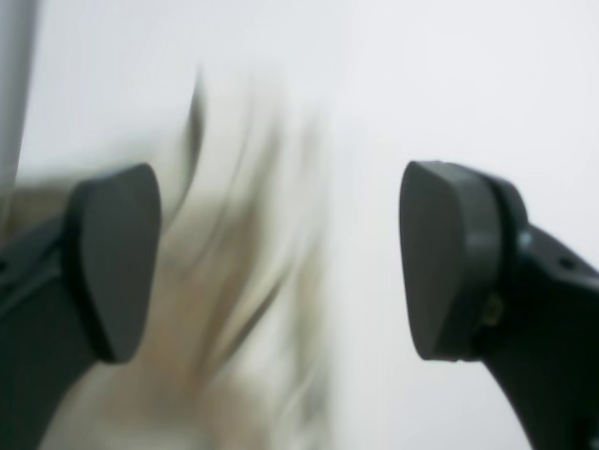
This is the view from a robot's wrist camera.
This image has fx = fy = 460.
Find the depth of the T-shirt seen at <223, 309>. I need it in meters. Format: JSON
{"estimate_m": 0.253}

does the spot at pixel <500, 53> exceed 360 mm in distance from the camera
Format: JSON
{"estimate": false}

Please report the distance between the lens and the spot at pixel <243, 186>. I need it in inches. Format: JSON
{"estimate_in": 10.6}

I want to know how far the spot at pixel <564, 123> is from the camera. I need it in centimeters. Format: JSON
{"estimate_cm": 21.4}

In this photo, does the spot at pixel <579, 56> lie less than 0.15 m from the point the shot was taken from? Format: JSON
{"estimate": false}

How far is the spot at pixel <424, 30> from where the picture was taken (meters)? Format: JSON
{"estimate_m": 0.253}

